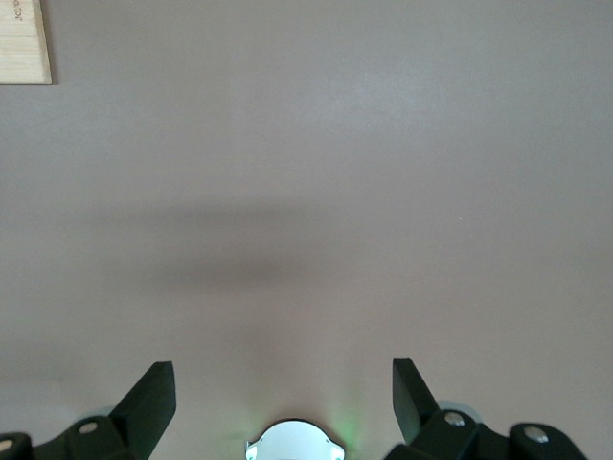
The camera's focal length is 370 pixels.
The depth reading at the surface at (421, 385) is 126 mm.
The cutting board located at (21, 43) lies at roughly 551 mm from the camera.
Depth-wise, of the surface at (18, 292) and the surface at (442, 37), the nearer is the surface at (442, 37).
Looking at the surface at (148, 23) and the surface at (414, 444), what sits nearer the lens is the surface at (414, 444).
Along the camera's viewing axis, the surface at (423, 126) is 569 mm out.
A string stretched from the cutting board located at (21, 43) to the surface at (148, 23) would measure 195 mm.
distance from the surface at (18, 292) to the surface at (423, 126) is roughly 749 mm
